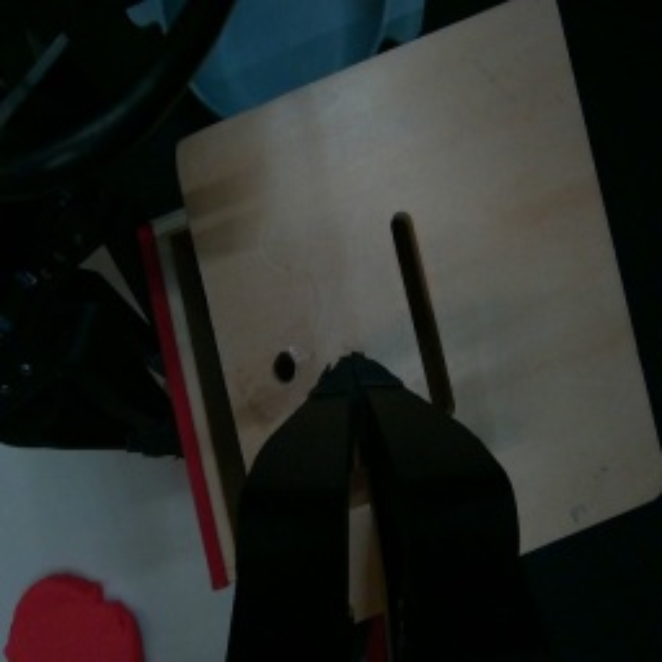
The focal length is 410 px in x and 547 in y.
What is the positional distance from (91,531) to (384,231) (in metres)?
0.242

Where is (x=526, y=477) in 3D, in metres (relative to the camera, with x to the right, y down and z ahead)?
(0.076, 0.043, 0.157)

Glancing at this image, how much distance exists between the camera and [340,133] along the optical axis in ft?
0.520

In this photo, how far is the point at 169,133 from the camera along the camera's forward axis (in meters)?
0.264

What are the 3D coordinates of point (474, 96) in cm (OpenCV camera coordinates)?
(5.7, -7.0, 16.0)

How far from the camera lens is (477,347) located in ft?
0.517

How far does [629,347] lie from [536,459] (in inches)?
1.97

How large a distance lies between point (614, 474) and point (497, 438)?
0.155 feet

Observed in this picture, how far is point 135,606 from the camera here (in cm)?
26.1

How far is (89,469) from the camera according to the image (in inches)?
10.33

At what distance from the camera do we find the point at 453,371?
15.7 centimetres

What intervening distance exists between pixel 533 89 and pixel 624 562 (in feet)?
0.788

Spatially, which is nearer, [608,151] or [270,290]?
[270,290]

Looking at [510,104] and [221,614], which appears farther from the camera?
[221,614]

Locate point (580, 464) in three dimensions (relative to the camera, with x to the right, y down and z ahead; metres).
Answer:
(0.098, 0.039, 0.157)

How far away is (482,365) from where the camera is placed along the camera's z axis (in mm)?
157

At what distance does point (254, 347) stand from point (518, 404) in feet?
0.341

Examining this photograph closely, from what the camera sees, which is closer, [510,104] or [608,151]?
[510,104]

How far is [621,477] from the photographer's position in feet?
0.515

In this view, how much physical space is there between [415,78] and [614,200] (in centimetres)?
18.3

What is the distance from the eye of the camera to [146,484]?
0.262m
